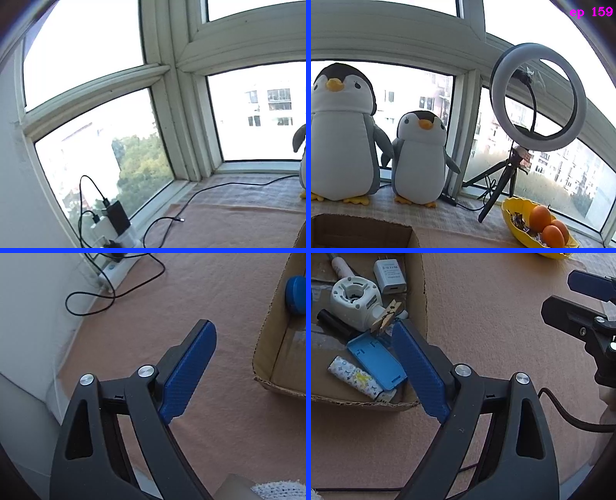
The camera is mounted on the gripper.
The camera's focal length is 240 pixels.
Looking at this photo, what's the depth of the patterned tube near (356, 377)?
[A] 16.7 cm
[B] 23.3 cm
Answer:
[B] 23.3 cm
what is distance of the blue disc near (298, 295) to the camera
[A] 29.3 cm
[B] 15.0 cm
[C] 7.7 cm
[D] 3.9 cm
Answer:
[A] 29.3 cm
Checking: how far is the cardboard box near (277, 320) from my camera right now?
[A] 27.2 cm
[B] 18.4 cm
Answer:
[A] 27.2 cm
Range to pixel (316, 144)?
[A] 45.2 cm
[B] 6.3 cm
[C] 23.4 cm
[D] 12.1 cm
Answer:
[A] 45.2 cm
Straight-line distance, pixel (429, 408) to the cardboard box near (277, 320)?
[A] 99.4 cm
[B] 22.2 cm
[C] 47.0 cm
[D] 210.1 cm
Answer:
[B] 22.2 cm
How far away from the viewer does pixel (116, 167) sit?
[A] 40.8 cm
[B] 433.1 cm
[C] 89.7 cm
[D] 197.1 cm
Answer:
[A] 40.8 cm
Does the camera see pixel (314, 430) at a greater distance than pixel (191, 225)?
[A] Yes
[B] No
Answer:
[B] No
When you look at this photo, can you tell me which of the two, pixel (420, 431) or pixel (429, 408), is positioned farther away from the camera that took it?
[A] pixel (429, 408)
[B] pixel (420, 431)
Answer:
[B] pixel (420, 431)
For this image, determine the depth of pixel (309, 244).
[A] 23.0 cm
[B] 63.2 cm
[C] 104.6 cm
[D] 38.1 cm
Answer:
[D] 38.1 cm
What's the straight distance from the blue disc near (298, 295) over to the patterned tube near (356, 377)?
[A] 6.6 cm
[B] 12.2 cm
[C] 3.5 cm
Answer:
[B] 12.2 cm
